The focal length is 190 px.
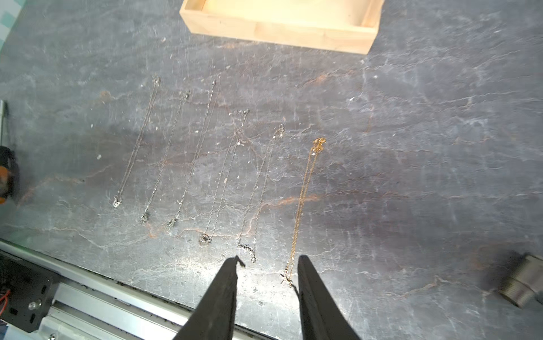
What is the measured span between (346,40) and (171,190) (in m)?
0.335

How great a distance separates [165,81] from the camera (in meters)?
0.339

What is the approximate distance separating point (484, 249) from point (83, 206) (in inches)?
21.92

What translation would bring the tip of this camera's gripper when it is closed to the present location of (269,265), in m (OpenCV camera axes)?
(0.002, 0.072, 0.154)

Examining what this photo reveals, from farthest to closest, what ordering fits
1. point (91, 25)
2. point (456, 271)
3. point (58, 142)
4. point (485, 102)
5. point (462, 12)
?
point (91, 25)
point (58, 142)
point (462, 12)
point (485, 102)
point (456, 271)

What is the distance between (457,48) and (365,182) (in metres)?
0.235

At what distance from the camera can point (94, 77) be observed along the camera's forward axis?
1.193 feet

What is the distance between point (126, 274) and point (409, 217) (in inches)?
15.42

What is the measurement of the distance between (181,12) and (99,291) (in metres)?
0.421

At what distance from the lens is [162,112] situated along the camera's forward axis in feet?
1.065

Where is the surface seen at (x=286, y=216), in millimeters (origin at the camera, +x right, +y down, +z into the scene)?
(27, 65, 260)

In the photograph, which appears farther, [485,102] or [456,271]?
[485,102]

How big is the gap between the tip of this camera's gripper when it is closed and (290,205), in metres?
0.170

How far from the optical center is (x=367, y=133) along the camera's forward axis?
0.882 feet

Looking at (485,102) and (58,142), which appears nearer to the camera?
(485,102)

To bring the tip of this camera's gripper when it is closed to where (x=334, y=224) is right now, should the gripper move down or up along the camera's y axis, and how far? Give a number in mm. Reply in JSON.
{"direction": "down", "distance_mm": 23}

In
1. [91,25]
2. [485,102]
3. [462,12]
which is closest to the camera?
[485,102]

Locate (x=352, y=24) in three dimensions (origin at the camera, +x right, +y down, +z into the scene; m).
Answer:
(0.139, -0.212, 0.308)

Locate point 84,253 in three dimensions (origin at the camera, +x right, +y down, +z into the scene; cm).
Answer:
(-27.7, 12.5, 28.8)

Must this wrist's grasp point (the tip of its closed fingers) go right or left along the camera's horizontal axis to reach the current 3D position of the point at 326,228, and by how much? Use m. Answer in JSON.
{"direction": "right", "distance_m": 0.078}

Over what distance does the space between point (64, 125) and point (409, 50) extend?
59.9 cm

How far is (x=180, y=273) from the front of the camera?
26.2 centimetres

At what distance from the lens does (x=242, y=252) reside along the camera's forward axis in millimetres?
257

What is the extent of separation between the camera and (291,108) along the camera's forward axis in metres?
0.294

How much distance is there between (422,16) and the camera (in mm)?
297

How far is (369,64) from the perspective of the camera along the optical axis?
0.957ft
